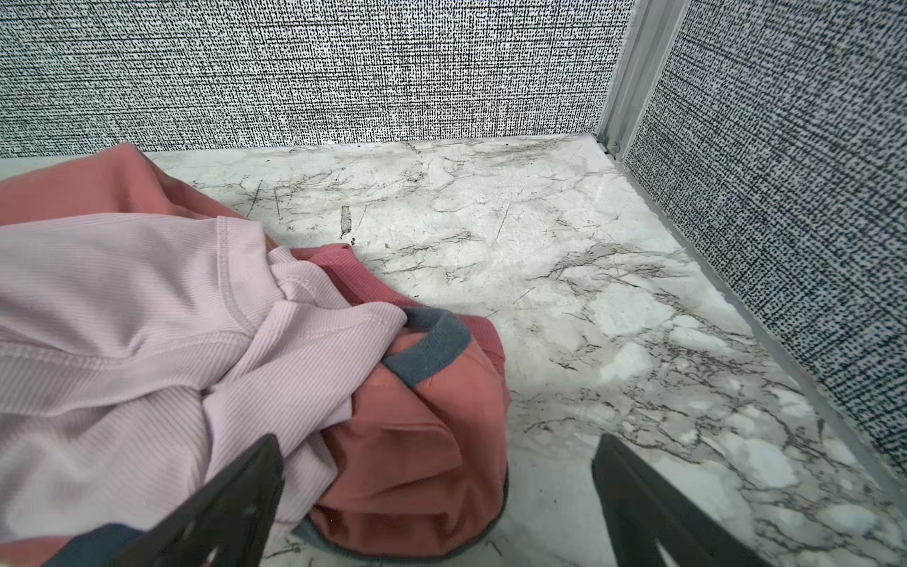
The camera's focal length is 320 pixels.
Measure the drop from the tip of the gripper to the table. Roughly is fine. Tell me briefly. I'd estimate 3 inches.
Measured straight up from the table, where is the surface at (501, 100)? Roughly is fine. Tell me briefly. It's 1 inch up.
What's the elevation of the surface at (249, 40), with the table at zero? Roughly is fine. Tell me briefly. It's 4 inches up.
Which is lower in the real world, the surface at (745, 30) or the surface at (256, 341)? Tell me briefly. The surface at (256, 341) is lower.
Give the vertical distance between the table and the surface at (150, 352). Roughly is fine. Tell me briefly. Its height is 2 inches.
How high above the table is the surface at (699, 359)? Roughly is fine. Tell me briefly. It's 0 inches up.
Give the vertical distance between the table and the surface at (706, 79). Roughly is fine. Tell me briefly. Its height is 3 inches.
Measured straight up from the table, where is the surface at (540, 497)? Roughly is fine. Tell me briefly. It's 0 inches up.
